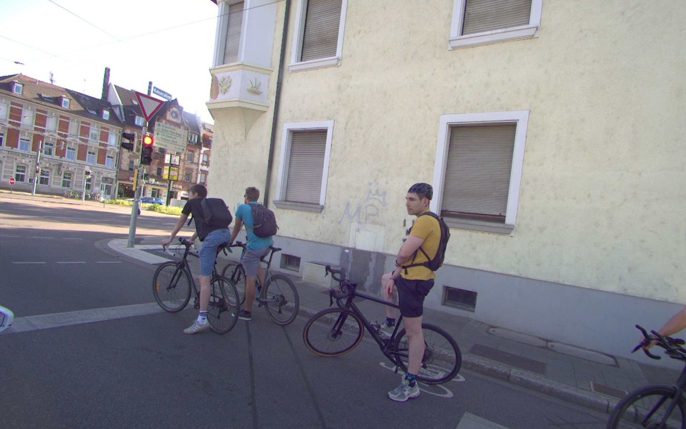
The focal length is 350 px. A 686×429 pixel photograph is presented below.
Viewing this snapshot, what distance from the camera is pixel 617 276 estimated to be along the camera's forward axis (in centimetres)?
531

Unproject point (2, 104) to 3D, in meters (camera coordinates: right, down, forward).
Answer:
(-41.57, -14.03, 42.87)

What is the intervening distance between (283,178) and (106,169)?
56.3 meters

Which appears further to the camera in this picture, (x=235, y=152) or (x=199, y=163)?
(x=199, y=163)

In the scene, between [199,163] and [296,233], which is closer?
[296,233]

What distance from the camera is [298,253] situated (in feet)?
27.5

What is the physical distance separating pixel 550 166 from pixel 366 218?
3493 millimetres

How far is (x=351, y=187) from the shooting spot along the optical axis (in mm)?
7826

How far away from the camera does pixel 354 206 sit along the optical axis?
7.74 m

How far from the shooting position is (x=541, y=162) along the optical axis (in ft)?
19.3

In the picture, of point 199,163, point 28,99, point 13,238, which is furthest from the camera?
point 199,163

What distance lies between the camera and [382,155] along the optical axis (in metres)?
7.43

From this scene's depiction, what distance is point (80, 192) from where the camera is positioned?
166 feet

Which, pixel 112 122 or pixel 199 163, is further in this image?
pixel 199 163

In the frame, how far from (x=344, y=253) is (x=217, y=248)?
12.4 feet

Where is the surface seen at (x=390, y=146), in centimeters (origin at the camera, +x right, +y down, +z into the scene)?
(96, -157, 736)

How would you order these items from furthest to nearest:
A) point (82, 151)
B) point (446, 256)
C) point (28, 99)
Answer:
point (82, 151)
point (28, 99)
point (446, 256)

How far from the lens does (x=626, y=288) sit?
5246 millimetres

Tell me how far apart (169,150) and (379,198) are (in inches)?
279

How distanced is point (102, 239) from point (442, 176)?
10806 mm

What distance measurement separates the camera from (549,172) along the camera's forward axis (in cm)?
585

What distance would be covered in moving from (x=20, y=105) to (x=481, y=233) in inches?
2330

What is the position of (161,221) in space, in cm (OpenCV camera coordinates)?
(-1191, -17, 2295)
